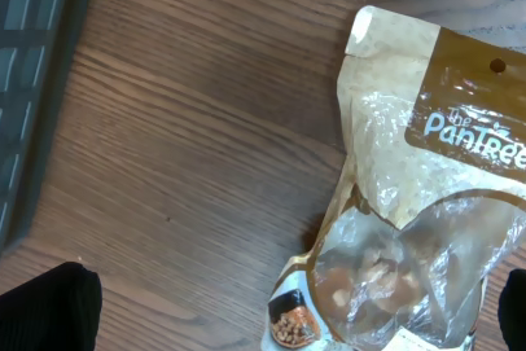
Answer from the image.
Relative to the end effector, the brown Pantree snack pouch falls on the right.
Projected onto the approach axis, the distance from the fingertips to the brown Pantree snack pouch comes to 12 cm.
